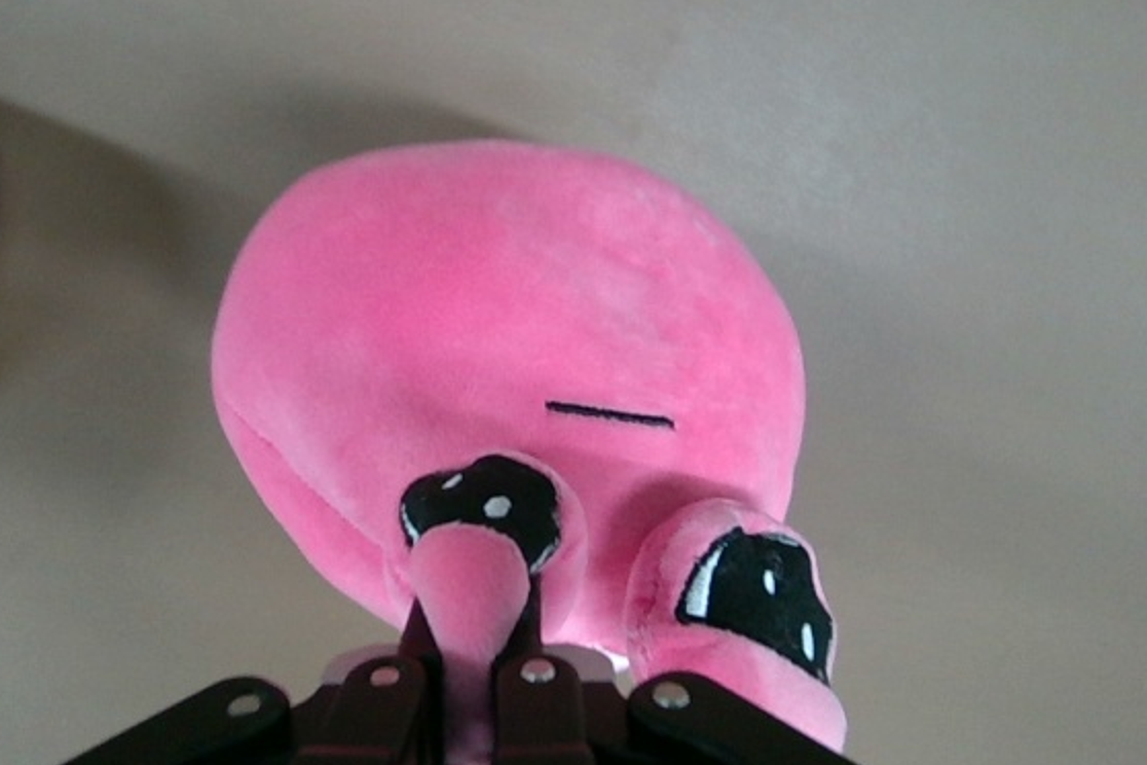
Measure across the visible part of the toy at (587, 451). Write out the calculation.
Real size ≈ 14.9 cm
Endpoints: (257, 490), (800, 426)
Apparent size = √((800 - 257)² + (490 - 426)²) = 547 px
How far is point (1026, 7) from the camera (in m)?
0.365
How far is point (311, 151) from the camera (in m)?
0.391
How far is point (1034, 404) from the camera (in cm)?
41.7
